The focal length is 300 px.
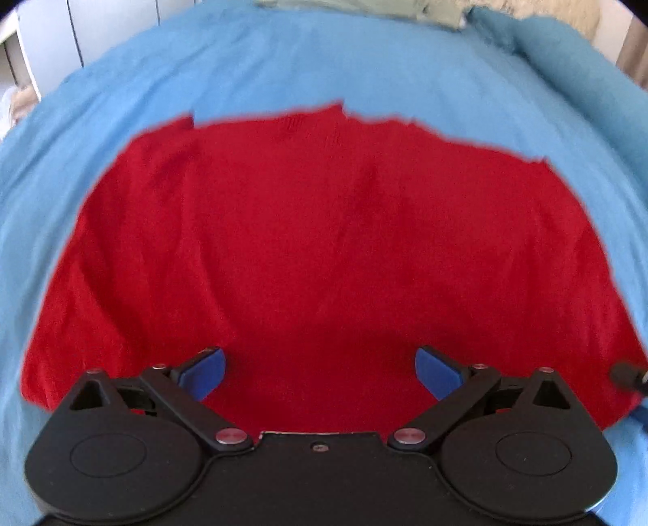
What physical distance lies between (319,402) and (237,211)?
0.118 m

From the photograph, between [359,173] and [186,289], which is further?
[359,173]

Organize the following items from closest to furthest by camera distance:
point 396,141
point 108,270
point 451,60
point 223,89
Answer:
point 108,270 → point 396,141 → point 223,89 → point 451,60

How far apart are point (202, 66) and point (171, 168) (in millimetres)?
247

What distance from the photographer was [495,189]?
20.1cm

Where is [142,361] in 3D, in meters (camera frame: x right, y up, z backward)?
(-0.090, -0.044, -0.125)

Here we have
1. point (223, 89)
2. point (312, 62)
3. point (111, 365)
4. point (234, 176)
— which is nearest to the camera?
point (111, 365)

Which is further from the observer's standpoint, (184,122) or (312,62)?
(312,62)

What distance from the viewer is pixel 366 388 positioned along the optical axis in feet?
0.430

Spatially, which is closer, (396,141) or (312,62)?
(396,141)

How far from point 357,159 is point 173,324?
163 mm

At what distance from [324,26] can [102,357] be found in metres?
0.662

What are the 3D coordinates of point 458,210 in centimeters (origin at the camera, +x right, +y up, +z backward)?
(9.2, 4.4, -18.5)

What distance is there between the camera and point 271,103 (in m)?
0.256

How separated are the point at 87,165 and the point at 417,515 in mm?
326

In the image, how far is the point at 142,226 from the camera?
0.540 feet

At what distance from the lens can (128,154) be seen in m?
0.199

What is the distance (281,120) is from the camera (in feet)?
0.753

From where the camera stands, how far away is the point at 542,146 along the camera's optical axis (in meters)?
0.279

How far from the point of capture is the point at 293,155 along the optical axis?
0.204 meters

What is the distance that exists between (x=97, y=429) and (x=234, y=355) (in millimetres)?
85

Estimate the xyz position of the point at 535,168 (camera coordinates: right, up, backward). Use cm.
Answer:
(20.5, 10.3, -22.2)

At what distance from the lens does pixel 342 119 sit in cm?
23.4
